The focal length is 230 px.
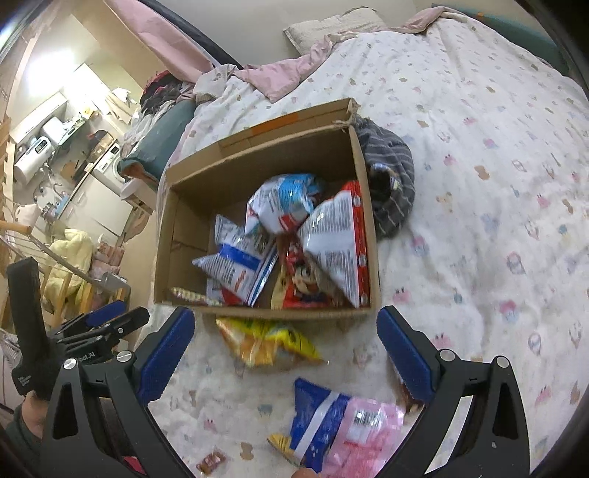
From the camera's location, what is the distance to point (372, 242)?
0.598 ft

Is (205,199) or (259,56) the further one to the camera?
(259,56)

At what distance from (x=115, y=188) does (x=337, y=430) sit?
2.982 m

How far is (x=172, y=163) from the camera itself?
0.525 meters

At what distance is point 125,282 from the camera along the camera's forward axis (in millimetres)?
1591

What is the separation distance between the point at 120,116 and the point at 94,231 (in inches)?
60.40

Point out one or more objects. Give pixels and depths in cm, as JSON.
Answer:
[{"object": "open cardboard box", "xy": [163, 235], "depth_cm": 30.2}, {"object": "grey striped garment", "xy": [390, 183], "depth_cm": 23.5}, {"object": "yellow snack bag", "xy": [265, 339], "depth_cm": 20.0}, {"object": "blue-and-pink packet", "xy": [342, 422], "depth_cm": 16.0}]

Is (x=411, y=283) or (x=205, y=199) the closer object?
(x=411, y=283)

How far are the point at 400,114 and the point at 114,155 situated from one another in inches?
120.55

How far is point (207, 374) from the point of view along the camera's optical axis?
27.2 cm

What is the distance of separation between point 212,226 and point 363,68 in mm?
611

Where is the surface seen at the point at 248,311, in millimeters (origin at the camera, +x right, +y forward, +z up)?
(-36, 214, -65)

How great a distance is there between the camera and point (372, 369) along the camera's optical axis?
19.5 centimetres

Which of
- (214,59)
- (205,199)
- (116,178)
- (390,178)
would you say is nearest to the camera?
(390,178)

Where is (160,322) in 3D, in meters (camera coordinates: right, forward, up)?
(-0.248, 0.384, -0.154)

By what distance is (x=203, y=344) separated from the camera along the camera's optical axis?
11.84 inches

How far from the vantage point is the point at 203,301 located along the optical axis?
0.287 metres

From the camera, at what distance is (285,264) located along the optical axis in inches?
10.83
